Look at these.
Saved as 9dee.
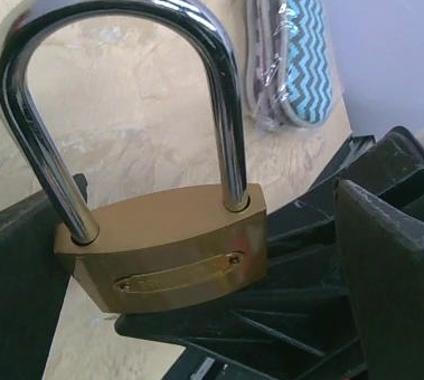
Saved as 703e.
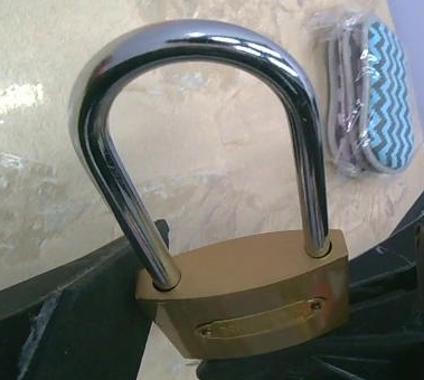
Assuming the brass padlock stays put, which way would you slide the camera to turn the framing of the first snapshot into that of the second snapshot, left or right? left
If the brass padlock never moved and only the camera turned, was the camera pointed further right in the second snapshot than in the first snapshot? no
